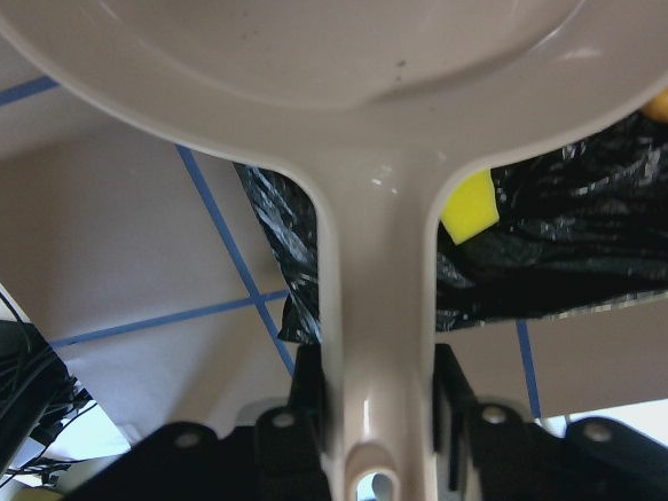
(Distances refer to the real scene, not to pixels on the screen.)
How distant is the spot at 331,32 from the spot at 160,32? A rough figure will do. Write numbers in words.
Fifty-six millimetres.
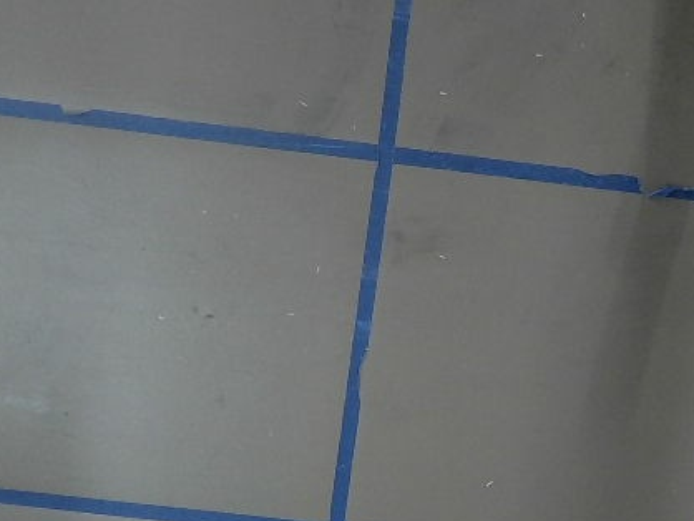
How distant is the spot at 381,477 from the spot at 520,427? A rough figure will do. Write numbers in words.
Ninety-two millimetres.
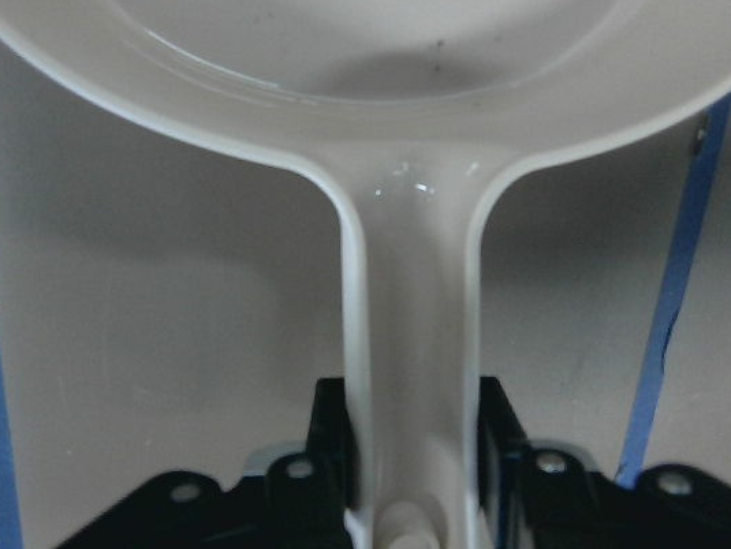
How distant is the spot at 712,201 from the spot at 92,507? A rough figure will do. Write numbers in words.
Two hundred forty-nine millimetres.
